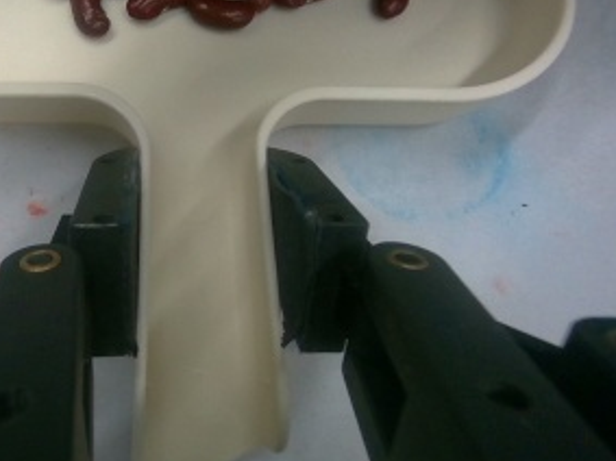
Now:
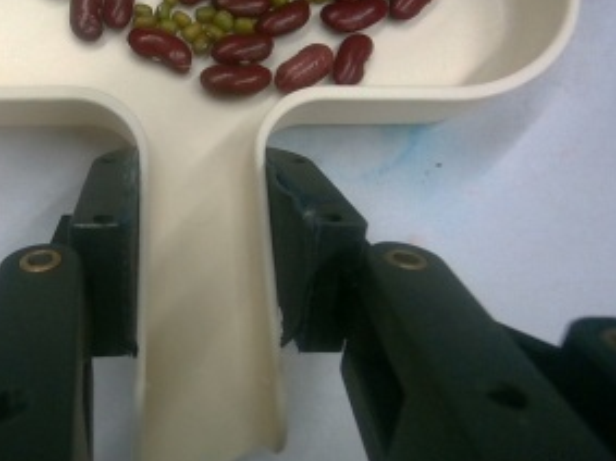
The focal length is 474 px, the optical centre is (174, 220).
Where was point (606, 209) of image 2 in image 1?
out of view
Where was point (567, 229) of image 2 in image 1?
out of view
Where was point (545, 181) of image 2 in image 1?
out of view
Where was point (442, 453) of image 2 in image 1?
on the gripper
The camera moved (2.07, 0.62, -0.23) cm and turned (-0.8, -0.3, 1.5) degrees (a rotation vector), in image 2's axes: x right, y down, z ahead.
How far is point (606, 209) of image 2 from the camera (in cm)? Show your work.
In image 1: out of view, so can't triangulate
Depth: about 11.6 cm
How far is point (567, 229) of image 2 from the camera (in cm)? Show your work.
In image 1: out of view, so can't triangulate
Depth: about 11.5 cm
